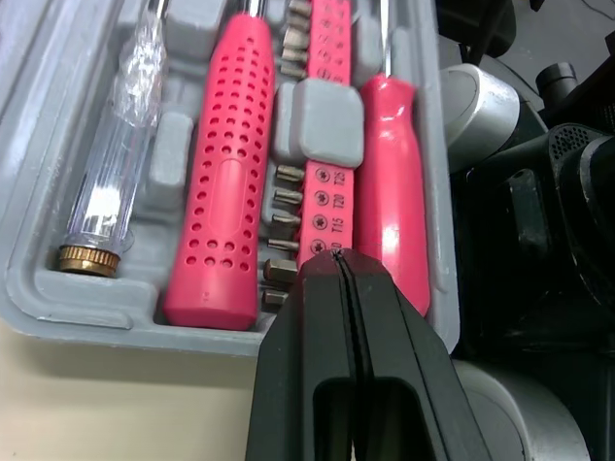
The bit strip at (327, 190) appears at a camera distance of 12 cm.
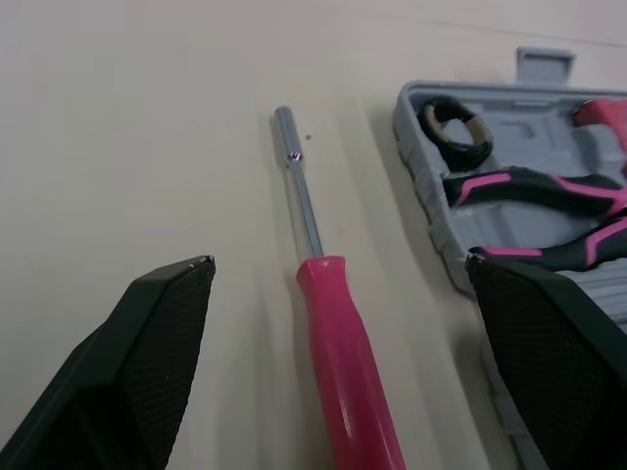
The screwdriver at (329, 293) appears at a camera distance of 14 cm.
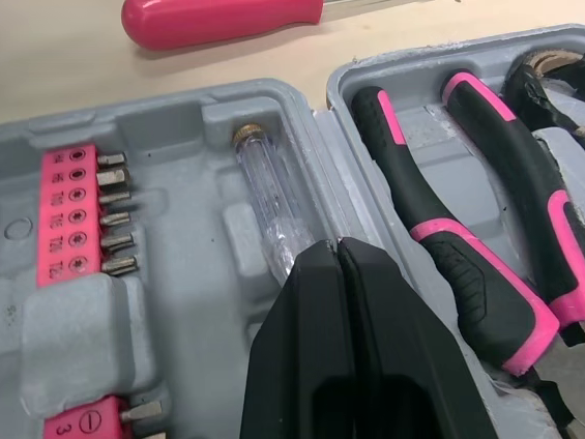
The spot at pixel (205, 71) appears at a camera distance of 17 cm.
